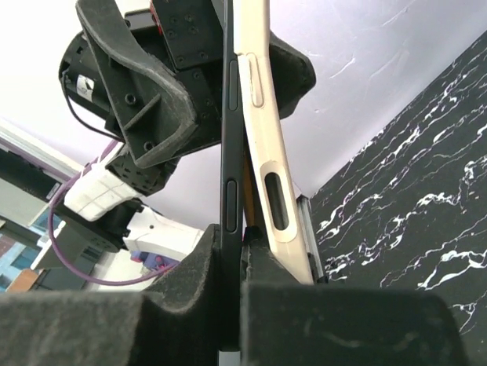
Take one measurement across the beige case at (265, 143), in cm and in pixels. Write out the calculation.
True size ≈ 1.1 cm
Endpoints: (249, 146), (283, 140)
Apparent size = √((283 - 249)² + (146 - 140)²) = 35 px
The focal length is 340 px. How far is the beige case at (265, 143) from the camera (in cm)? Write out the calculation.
Depth = focal length × true size / apparent size = 340 × 1.1 / 35 = 10.7 cm
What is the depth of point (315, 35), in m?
0.634
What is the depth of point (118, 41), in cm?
18.2
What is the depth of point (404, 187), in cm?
55.3
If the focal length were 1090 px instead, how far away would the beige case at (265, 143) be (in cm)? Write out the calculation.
Depth = focal length × true size / apparent size = 1090 × 1.1 / 35 = 34.3 cm
